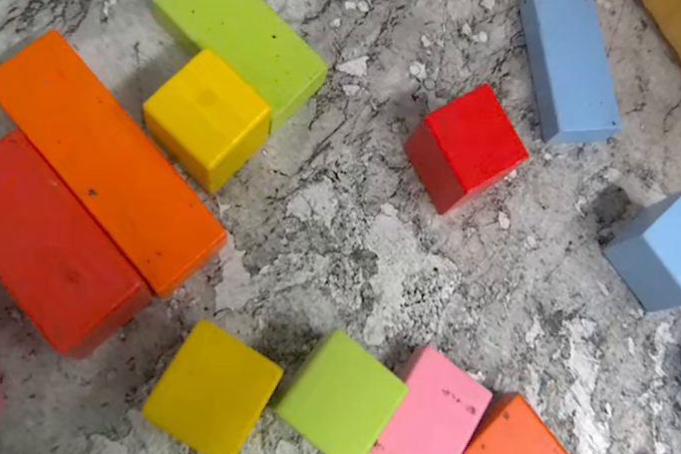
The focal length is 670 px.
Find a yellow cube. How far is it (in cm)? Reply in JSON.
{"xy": [208, 115], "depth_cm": 21.2}
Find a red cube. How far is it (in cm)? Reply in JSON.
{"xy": [461, 148], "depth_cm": 22.9}
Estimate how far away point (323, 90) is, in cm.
25.4
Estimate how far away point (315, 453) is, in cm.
22.1
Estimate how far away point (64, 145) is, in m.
0.213
